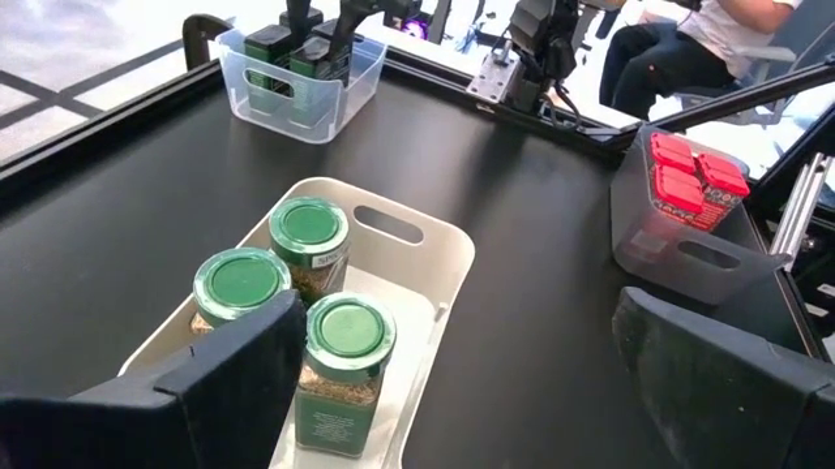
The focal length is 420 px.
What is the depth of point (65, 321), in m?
0.286
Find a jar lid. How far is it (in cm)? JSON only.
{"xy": [352, 327], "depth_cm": 20.0}
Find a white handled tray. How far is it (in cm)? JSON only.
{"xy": [407, 272], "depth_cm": 34.6}
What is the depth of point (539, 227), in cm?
47.2
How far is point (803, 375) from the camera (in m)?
0.062
